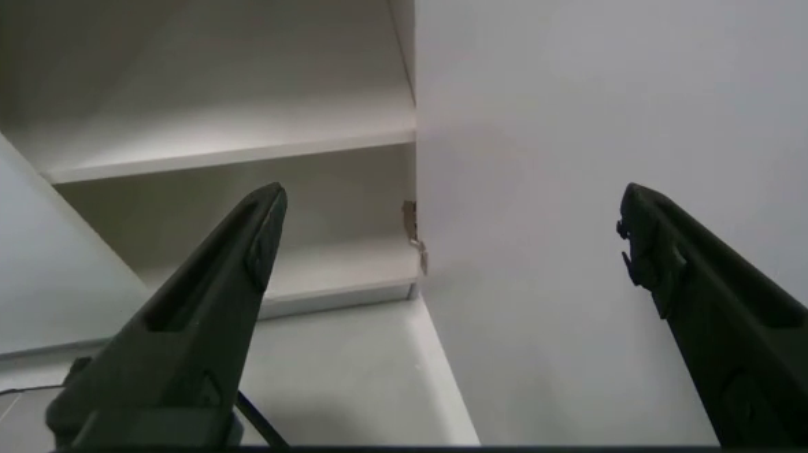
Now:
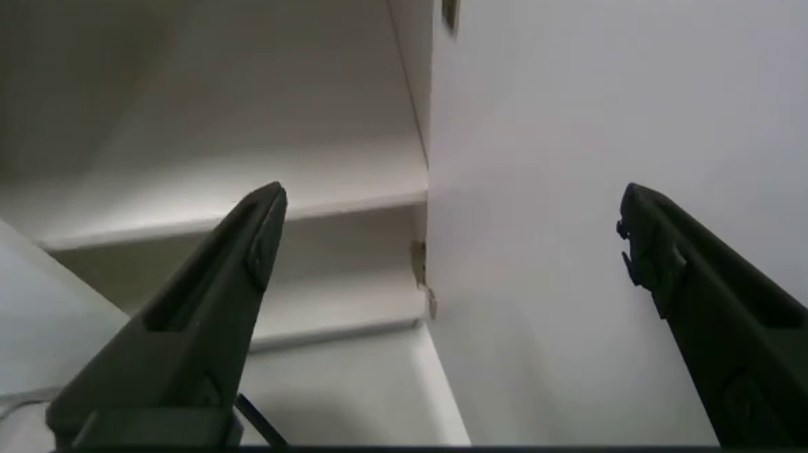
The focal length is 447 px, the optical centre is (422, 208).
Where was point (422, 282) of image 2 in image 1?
[414, 238]
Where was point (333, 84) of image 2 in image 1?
[329, 42]
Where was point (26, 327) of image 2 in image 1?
[29, 277]
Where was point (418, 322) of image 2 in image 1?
[412, 290]
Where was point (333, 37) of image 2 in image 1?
[330, 4]
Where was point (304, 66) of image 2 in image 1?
[302, 28]
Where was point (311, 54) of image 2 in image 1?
[309, 18]
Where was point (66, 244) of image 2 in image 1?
[71, 177]
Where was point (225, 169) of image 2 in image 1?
[224, 112]
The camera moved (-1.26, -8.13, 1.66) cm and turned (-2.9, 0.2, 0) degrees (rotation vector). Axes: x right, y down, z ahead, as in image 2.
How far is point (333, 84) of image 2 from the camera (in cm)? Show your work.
Match in image 1: (329, 42)
Lens distortion: small
Without the rotation = (329, 42) rotated by (2.9, -0.2, 0) degrees = (325, 16)
Disparity in y = 16 - 84 = -68 px
Pixels from centre = 16 - 208 = -192 px
Depth = (focal length * move down - pixels from centre * move ahead) / disparity = (447 * (-8.13) - (-192) * 1.66) / (-68) = (-3634.11 - (-318.72)) / (-68) = -3315.39 / (-68) = 48.8 cm
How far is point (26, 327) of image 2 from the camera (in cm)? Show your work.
Match in image 1: (29, 277)
Lens distortion: small
Without the rotation = (29, 277) rotated by (2.9, -0.2, 0) degrees = (29, 254)
Disparity in y = 254 - 327 = -73 px
Pixels from centre = 254 - 208 = 46 px
Depth = (focal length * move down - pixels from centre * move ahead) / disparity = (447 * (-8.13) - 46 * 1.66) / (-73) = (-3634.11 - 76.36) / (-73) = -3710.47 / (-73) = 50.8 cm
